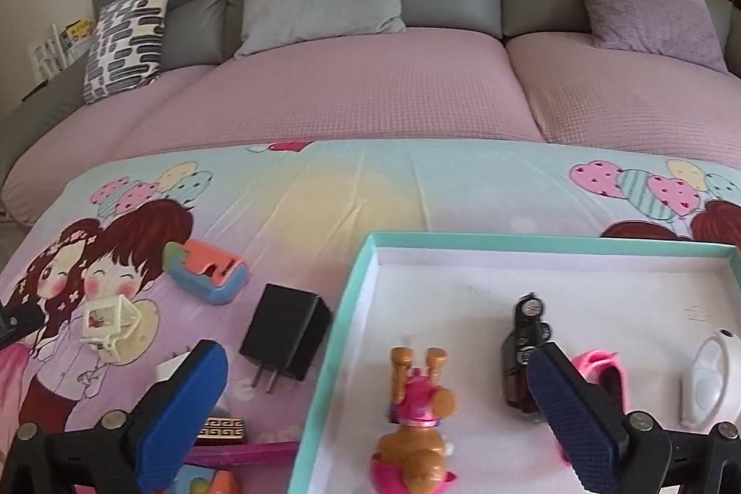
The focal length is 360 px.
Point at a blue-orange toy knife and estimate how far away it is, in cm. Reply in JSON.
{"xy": [206, 272], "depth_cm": 25.5}
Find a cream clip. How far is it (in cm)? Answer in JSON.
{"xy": [112, 321], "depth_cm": 22.6}
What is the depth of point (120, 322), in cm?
25.2
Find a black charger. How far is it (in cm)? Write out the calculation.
Location: (286, 332)
Edge pixels: (249, 324), (316, 352)
Size in the image = sqrt((316 - 249)**2 + (352 - 324)**2) = 73 px
Physical size ~ 4.5 cm
Distance = focal length * physical size / size in the image = 360 * 4.5 / 73 = 22.2 cm
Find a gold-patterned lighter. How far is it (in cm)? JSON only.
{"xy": [221, 431], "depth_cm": 16.9}
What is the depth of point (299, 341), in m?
0.202
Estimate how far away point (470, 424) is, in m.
0.170
